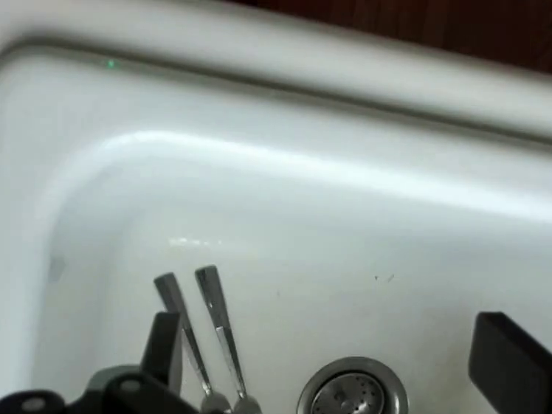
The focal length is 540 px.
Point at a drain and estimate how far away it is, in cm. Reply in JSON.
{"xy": [347, 406], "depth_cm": 54.1}
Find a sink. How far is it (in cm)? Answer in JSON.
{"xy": [223, 111], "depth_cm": 28.7}
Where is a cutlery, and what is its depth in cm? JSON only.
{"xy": [216, 306], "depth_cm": 49.2}
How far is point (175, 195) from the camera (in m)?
0.462
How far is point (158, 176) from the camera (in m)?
0.453
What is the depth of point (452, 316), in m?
0.526
